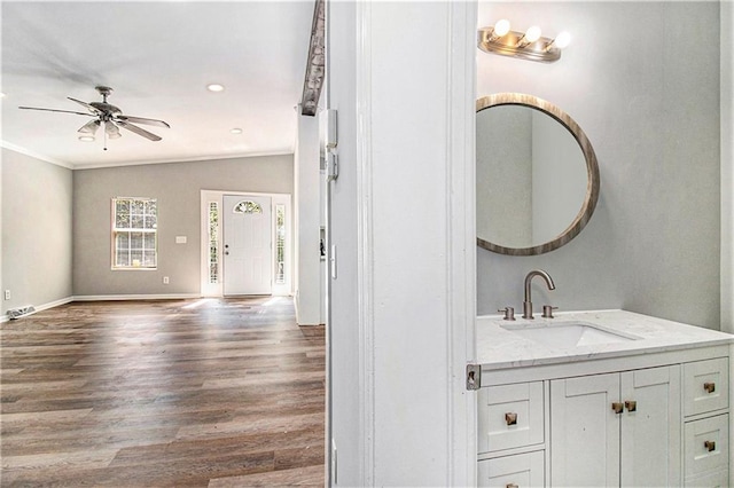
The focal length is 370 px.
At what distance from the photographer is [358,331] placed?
76 cm

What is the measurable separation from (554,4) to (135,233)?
24.7 ft

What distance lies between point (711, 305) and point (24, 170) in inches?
309

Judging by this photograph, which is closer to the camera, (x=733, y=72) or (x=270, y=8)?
(x=733, y=72)

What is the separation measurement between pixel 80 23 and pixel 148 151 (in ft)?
13.2

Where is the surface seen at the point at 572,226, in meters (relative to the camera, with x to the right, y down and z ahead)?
(0.94, -0.08, 1.67)

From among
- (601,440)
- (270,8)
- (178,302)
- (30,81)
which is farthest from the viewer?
(178,302)

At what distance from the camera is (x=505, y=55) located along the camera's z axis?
162cm

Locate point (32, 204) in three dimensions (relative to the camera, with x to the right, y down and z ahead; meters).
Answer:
(-5.15, -0.61, 5.63)

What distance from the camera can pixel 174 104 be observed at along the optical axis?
432cm

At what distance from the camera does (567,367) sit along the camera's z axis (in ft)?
3.62

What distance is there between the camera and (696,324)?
1804 millimetres

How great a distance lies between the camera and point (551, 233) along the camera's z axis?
1677mm

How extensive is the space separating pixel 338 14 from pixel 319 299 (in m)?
3.94

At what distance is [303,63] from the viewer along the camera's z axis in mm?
3537

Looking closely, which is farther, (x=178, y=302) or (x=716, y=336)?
(x=178, y=302)

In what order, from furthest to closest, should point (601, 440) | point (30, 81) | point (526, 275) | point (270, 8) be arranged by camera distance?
point (30, 81) > point (270, 8) > point (526, 275) > point (601, 440)

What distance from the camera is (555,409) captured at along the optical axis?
3.58 ft

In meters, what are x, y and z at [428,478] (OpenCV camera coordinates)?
(0.13, 0.48, 0.75)

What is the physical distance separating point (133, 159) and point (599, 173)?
7.45m

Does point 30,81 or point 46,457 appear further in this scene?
point 30,81

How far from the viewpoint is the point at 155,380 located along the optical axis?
111 inches

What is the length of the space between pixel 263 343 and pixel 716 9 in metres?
4.16
